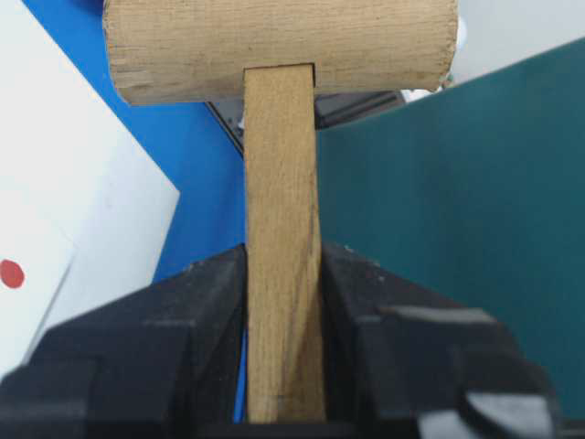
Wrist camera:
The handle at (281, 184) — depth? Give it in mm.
146 mm
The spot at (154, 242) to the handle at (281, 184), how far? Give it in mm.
379 mm
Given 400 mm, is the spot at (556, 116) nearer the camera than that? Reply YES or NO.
NO
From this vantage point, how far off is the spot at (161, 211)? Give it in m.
0.530 m
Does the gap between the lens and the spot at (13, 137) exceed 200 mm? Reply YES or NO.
YES
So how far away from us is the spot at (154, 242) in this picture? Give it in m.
0.507 m
